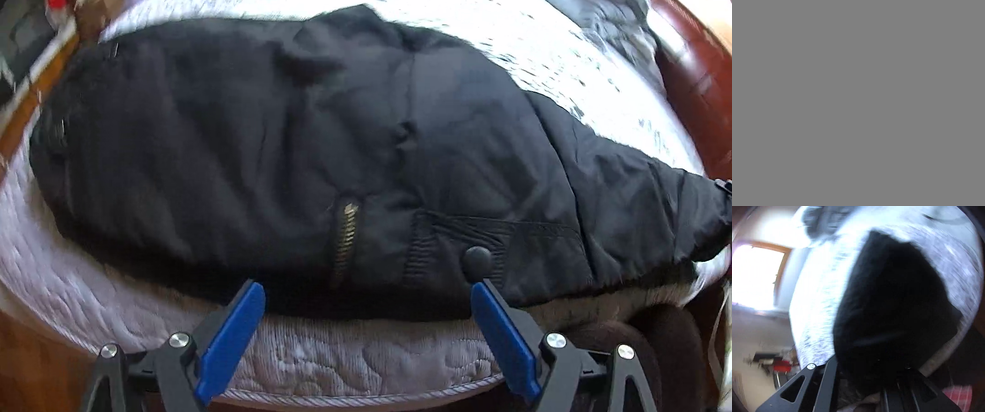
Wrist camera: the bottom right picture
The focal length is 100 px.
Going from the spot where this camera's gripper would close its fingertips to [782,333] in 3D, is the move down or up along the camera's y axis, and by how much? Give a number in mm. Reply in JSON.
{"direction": "down", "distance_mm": 496}

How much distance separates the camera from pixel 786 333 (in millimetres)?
2070

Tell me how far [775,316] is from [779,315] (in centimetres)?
27.0

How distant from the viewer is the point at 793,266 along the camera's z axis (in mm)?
1461

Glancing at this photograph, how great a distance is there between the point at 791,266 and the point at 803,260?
0.932 ft

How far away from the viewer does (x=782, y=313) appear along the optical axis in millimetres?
1653

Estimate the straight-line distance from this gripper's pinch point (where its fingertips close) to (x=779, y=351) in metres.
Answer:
2.837

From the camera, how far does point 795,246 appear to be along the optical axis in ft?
4.067

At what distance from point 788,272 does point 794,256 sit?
1.154 feet

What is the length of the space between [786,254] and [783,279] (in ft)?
1.749

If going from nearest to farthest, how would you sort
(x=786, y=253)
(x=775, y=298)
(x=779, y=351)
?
1. (x=786, y=253)
2. (x=775, y=298)
3. (x=779, y=351)

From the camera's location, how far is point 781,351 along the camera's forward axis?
1813mm

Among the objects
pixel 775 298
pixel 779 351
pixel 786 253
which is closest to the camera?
pixel 786 253

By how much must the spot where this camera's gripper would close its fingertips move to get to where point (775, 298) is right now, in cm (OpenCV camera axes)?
(-182.8, -38.9, 140.7)

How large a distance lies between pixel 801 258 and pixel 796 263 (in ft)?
0.450

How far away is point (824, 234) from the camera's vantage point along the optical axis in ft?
2.093

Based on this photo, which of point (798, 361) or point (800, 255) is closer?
point (800, 255)

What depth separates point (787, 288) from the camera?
1.615 metres

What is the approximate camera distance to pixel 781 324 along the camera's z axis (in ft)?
6.142

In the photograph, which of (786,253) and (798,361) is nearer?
(786,253)

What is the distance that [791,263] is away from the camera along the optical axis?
4.617ft

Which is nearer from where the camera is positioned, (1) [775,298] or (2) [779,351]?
(1) [775,298]

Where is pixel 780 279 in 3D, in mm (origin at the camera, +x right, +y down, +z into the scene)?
(-1612, -711, 1434)

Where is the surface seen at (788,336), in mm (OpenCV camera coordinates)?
(-1964, 632, 2143)

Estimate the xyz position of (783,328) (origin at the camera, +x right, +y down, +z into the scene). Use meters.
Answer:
(-1.957, 0.378, 1.952)

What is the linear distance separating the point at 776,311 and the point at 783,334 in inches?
32.41
